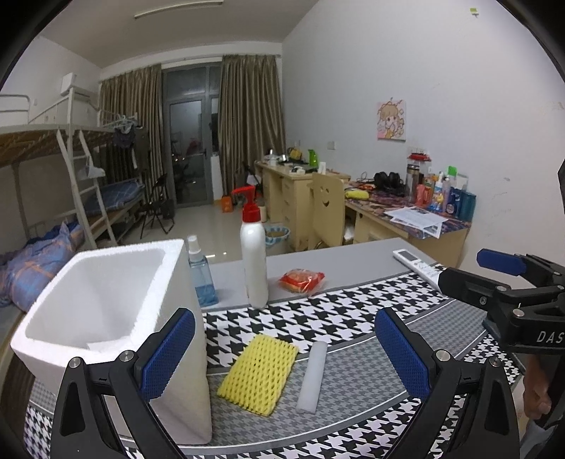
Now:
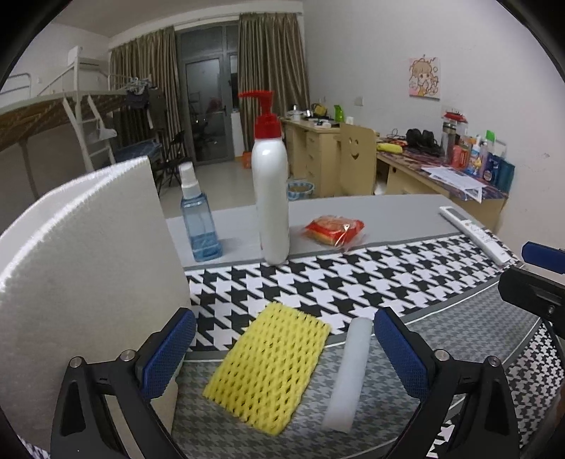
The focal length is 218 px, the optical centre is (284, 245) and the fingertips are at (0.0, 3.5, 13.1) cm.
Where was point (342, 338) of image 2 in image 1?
[306, 355]
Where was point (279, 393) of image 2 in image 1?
[267, 389]
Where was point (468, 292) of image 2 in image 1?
[409, 318]
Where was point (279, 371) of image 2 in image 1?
[265, 376]
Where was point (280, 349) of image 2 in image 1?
[265, 363]
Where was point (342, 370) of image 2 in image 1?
[307, 375]
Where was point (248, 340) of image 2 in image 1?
[244, 358]
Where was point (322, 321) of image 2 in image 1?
[292, 345]
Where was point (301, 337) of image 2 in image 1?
[279, 355]
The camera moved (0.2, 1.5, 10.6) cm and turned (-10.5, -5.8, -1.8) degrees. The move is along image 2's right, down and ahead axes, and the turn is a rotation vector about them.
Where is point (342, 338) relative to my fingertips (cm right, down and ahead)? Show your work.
Match in image 1: (306, 355)
Lens distortion: too large to triangulate
Depth by eye ≈ 18.4 cm
Right of the camera ≈ 5.3 cm
Down from the camera ≈ 8.6 cm
Offset = (right, down, depth) - fingertips = (5.3, 8.6, 18.4) - (0.0, 3.5, 13.1) = (5.3, 5.1, 5.3) cm
Between the fingers? no
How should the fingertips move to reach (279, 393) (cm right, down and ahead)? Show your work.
Match in image 1: (267, 389)
Lens distortion: too large to triangulate
Depth by eye ≈ 13.6 cm
Right of the camera ≈ -0.4 cm
Down from the camera ≈ 11.0 cm
Offset = (right, down, depth) - fingertips = (-0.4, 11.0, 13.6) - (0.0, 3.5, 13.1) = (-0.4, 7.5, 0.5) cm
Between the fingers? no
